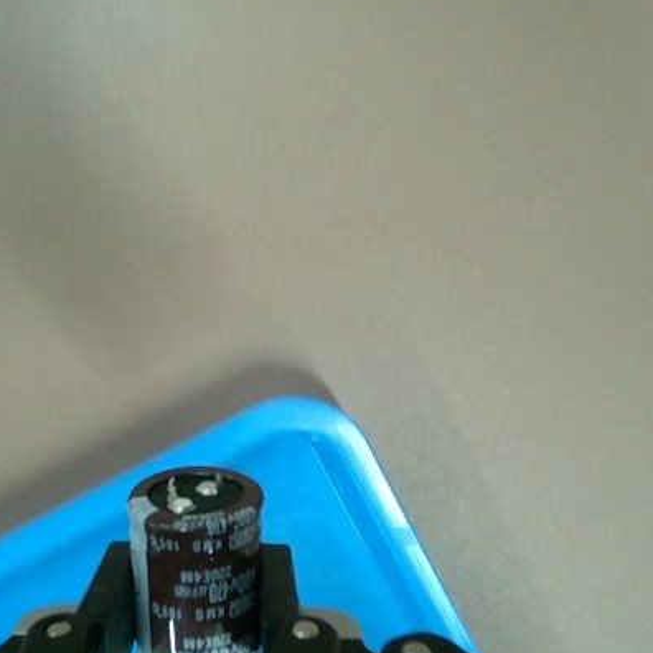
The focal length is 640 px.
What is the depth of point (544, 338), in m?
0.301
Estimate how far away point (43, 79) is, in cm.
27.9
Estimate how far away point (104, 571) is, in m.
0.145
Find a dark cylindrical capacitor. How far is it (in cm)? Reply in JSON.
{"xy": [193, 515], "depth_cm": 13.2}
